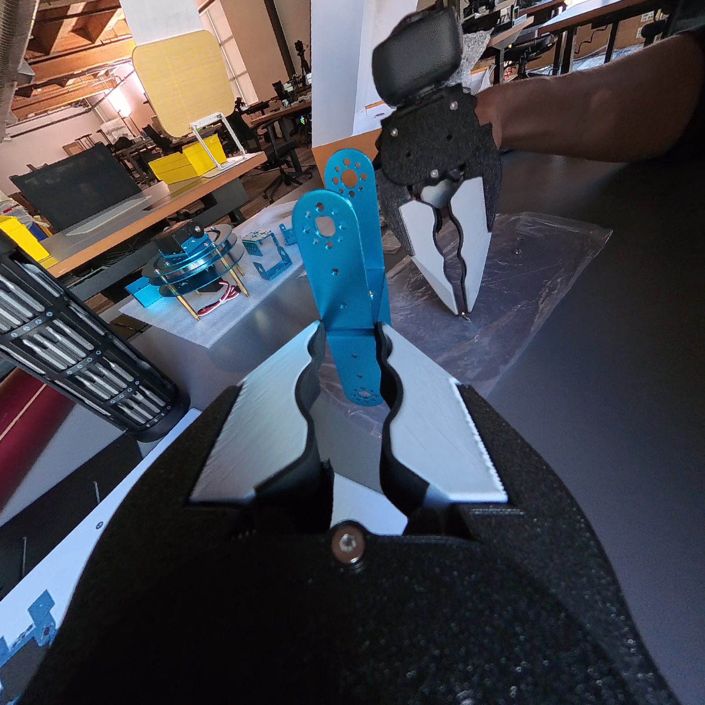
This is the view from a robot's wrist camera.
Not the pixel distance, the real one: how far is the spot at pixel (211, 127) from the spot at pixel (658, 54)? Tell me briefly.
Looks like 1318mm.
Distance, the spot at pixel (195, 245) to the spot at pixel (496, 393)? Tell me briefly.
360mm
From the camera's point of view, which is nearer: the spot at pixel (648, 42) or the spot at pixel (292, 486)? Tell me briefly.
the spot at pixel (292, 486)
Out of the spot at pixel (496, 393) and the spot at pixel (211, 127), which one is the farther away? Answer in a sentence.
I'd go with the spot at pixel (211, 127).
